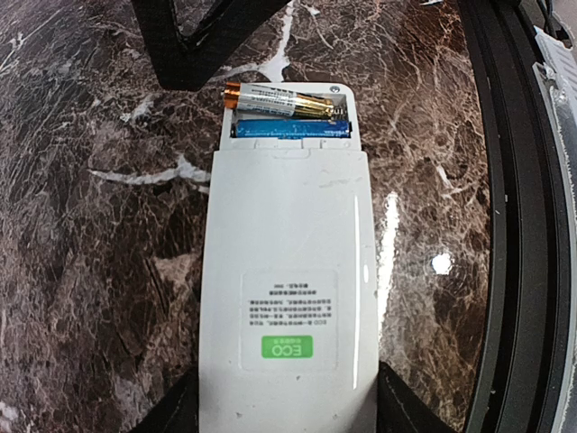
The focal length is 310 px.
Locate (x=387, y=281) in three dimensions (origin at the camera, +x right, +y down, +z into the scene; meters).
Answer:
(0.039, 0.024, 0.108)

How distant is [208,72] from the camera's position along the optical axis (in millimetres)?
92

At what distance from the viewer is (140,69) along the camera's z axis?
0.14 meters

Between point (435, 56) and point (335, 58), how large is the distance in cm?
6.2

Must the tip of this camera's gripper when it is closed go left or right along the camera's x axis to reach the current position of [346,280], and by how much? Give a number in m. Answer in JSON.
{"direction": "right", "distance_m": 0.017}

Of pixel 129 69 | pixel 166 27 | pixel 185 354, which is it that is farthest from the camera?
pixel 129 69

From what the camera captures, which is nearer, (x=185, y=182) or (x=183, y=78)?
(x=183, y=78)

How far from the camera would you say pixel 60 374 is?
0.306 ft

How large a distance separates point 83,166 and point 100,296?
6.1 centimetres

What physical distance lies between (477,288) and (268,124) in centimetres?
10.7

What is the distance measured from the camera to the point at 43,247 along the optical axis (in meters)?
0.11

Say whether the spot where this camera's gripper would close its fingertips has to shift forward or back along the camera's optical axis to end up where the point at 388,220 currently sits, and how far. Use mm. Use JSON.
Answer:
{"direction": "forward", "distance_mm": 23}

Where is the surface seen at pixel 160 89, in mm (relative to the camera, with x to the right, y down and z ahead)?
(-59, -63, 136)

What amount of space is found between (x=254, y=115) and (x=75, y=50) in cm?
14.6

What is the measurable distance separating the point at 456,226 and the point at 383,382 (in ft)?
0.23

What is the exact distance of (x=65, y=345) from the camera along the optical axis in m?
0.10

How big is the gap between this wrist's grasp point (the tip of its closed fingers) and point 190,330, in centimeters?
3.8

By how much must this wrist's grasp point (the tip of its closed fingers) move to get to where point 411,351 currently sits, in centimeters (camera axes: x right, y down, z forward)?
(4.6, -0.5, 0.8)

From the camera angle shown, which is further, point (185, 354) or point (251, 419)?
point (185, 354)

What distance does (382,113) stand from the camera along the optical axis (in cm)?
13.2

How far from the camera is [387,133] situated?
0.421 ft

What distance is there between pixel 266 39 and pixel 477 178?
5.03 inches

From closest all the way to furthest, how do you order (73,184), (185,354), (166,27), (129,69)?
(166,27) → (185,354) → (73,184) → (129,69)

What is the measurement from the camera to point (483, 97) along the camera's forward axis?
0.14 metres

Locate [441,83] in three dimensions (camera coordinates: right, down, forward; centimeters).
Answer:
(8.6, -7.2, 14.0)

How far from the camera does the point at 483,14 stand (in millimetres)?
168
